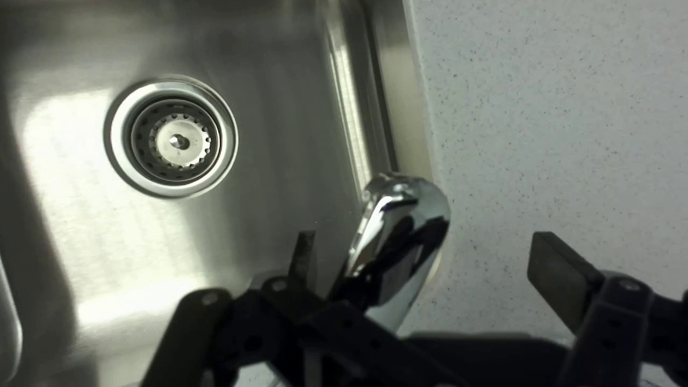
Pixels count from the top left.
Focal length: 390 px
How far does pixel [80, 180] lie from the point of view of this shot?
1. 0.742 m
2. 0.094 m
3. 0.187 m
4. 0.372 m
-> 4.
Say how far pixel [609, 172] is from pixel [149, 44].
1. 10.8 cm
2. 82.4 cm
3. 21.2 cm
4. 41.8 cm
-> 4.
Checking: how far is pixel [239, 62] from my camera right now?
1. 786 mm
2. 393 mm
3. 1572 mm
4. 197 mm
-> 2.
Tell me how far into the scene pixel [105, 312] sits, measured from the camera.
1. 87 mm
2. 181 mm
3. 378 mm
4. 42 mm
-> 3.
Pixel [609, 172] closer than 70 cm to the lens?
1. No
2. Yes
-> 2.
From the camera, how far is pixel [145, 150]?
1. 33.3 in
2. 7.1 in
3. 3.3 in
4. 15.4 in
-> 4.
